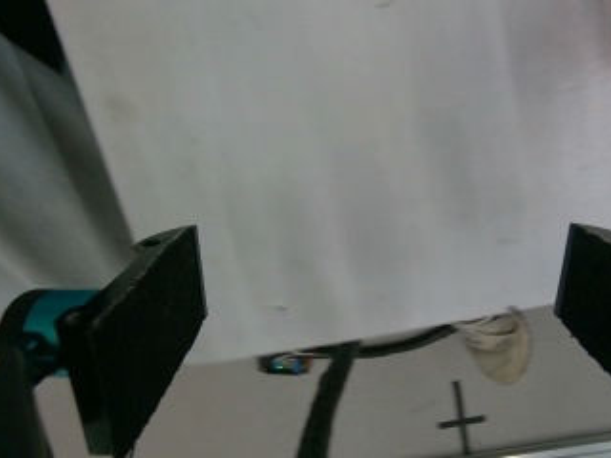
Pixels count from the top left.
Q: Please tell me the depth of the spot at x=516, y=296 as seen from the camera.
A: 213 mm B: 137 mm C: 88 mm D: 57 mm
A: B
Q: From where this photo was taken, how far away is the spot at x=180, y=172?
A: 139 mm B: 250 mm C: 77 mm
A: A
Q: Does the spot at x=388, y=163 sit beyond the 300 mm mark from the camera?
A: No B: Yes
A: A
